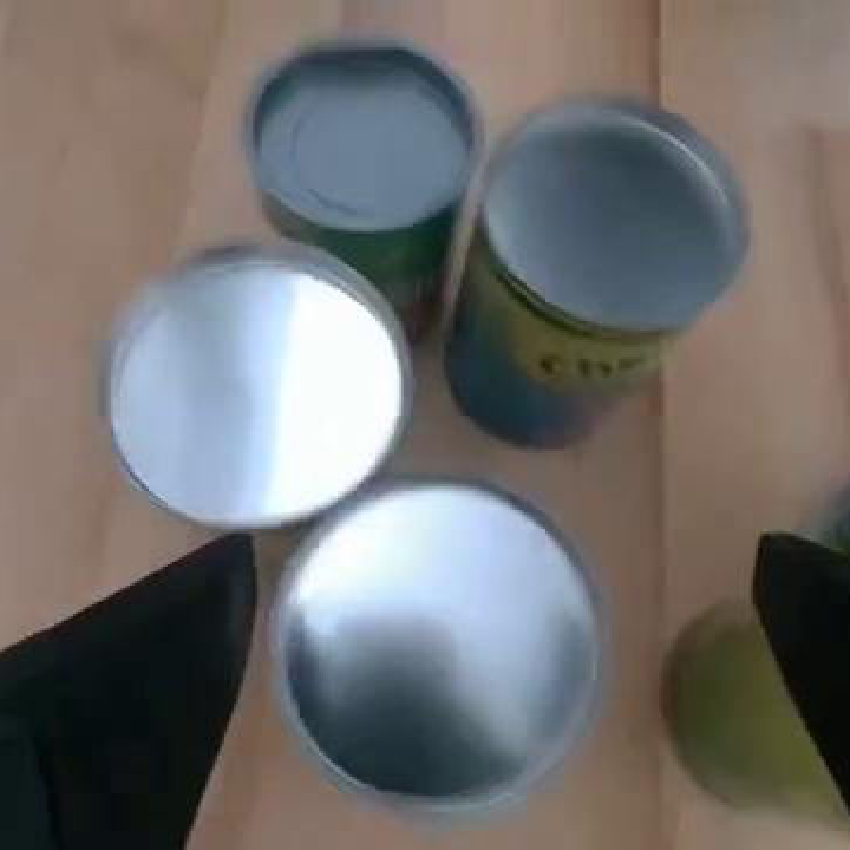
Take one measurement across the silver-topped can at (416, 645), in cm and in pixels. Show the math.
Actual size ≈ 6.4 cm
Edge pixels: (275, 645), (600, 645)
Size in pixels = 600 - 275 = 325 px
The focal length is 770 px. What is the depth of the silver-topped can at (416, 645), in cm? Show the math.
Depth = focal length * actual size / size in pixels = 770 * 6.4 / 325 = 15.2 cm
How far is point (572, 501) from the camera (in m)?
0.266
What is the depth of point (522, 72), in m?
0.323
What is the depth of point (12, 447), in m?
0.253
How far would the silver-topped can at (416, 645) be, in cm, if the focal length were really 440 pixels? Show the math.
Depth = focal length * actual size / size in pixels = 440 * 6.4 / 325 = 8.7 cm
